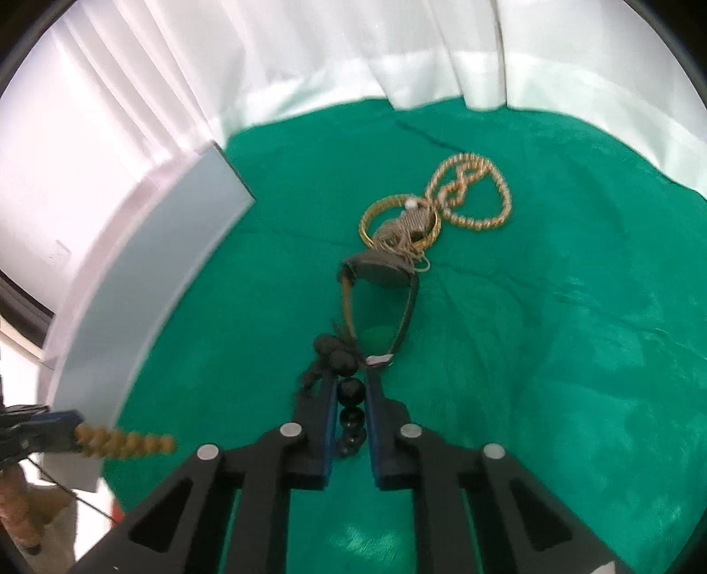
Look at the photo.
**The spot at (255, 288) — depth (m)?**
The depth is 0.225 meters.

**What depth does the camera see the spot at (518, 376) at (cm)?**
The camera is 13.0 centimeters from the spot at (518, 376).

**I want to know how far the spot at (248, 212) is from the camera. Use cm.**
30.0 centimeters, roughly.

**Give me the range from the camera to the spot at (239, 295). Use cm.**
The spot at (239, 295) sits about 22.8 centimeters away.

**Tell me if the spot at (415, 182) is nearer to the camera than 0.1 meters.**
no

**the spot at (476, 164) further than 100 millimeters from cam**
yes

